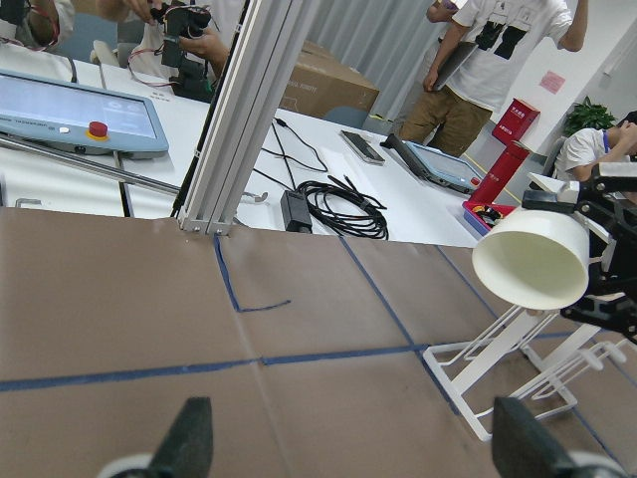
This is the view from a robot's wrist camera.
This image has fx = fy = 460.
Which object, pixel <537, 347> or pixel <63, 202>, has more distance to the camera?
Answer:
pixel <537, 347>
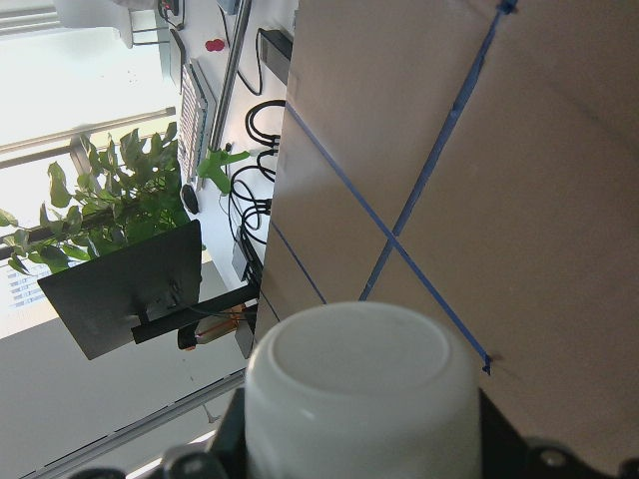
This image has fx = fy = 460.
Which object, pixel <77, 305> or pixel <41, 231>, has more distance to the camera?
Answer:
pixel <41, 231>
